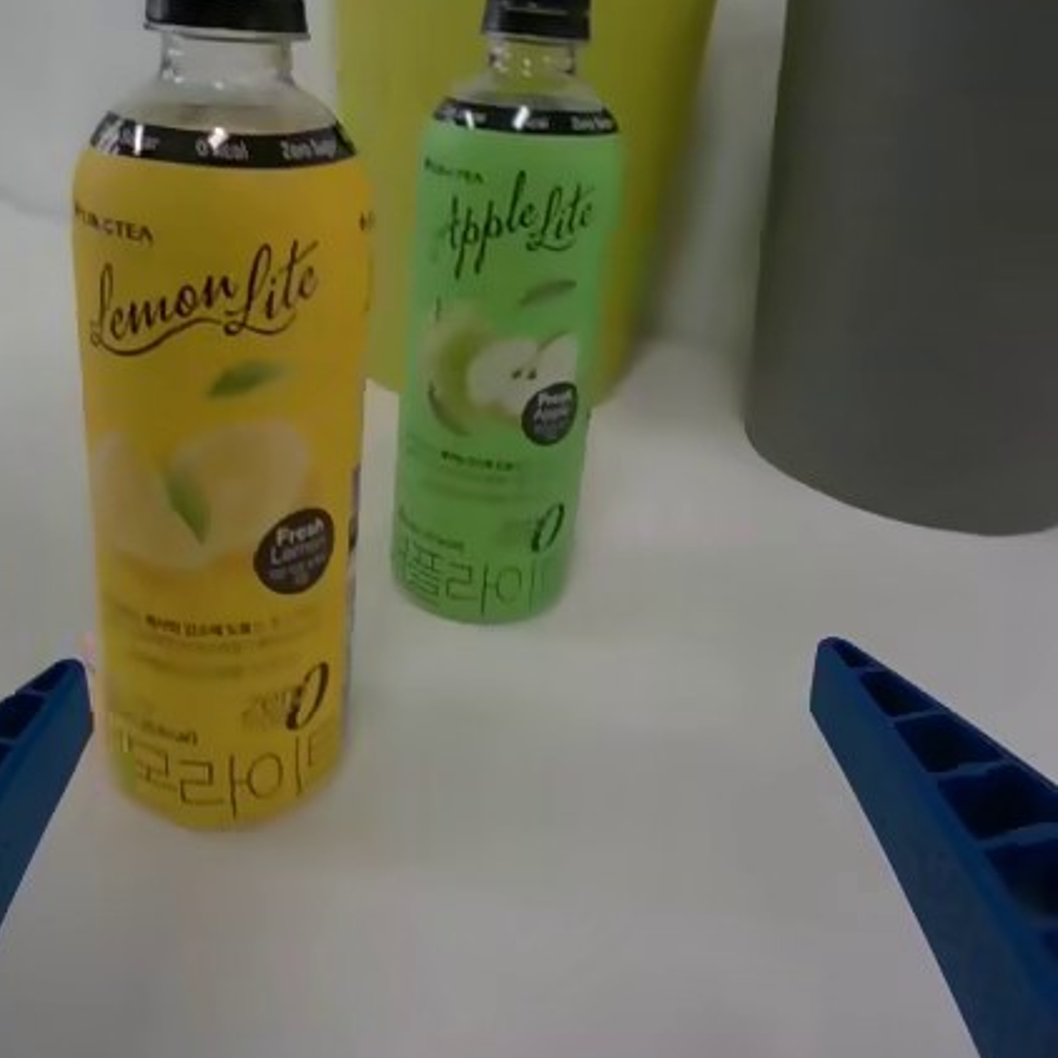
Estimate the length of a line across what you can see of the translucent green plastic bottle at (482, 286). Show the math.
Real size ≈ 5.4 cm
Opposite edges: (415, 281), (595, 297)
Apparent size = √((595 - 415)² + (297 - 281)²) = 181 px
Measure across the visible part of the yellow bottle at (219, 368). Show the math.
Real size ≈ 5.8 cm
Opposite edges: (83, 368), (362, 368)
Apparent size = 362 - 83 = 279 px
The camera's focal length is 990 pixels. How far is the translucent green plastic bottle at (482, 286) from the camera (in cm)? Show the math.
Distance = focal length · real size / apparent size = 990 · 5.4 / 181 = 29.5 cm
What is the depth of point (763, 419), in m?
0.474
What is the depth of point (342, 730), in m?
0.260
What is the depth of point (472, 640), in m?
0.325
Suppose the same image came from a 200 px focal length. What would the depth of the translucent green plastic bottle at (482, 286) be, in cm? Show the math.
Distance = focal length · real size / apparent size = 200 · 5.4 / 181 = 6.0 cm
